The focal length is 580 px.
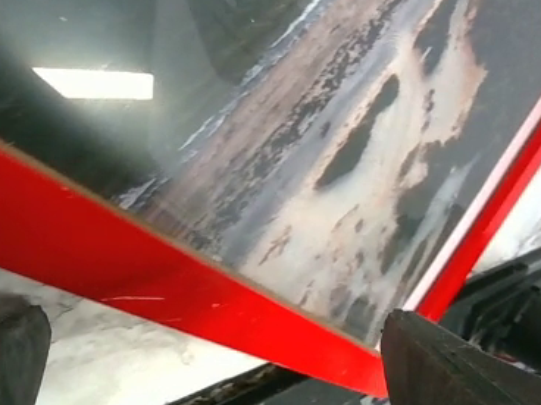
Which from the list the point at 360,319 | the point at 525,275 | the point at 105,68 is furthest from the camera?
the point at 525,275

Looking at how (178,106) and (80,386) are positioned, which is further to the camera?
(80,386)

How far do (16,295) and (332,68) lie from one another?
110mm

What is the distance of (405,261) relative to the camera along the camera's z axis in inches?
10.93

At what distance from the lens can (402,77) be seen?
20.6 centimetres

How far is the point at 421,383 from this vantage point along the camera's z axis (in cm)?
11.6

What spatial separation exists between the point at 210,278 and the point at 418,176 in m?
0.119

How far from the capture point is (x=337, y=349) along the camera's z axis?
24.3 cm

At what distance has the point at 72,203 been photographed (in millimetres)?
127

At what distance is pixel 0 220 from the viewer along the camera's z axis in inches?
4.59

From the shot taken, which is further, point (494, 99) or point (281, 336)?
point (494, 99)

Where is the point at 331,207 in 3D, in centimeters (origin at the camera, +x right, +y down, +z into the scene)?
(2.2, 0.2, 21.0)

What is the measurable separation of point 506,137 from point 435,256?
2.71 inches

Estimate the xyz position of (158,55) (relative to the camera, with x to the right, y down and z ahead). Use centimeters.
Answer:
(-2.6, -3.4, 13.6)

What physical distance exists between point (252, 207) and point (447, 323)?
27.5 centimetres

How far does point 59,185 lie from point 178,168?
3.6 centimetres

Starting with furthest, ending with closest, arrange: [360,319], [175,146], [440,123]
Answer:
1. [360,319]
2. [440,123]
3. [175,146]

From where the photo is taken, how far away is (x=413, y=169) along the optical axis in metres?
0.244

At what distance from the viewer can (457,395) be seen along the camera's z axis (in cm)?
9.7

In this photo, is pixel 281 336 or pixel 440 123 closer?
pixel 281 336

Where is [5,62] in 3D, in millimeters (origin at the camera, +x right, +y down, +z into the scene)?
(-52, -28, 113)

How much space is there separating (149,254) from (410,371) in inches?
2.81

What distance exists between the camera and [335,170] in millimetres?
202
